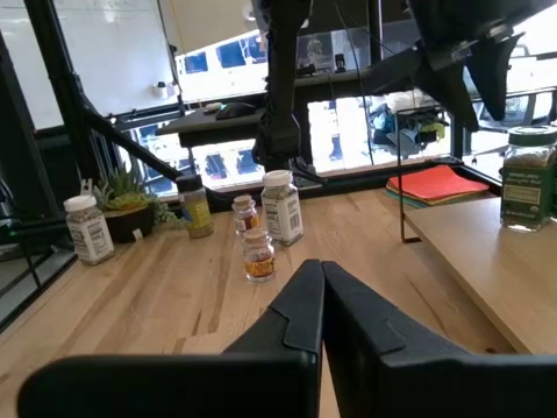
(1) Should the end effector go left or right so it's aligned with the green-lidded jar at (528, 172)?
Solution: For the green-lidded jar at (528, 172), it's right.
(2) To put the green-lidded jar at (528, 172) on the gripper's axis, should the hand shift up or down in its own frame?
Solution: You'd move down.
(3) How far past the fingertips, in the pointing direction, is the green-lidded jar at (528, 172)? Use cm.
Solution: Roughly 29.1 centimetres.
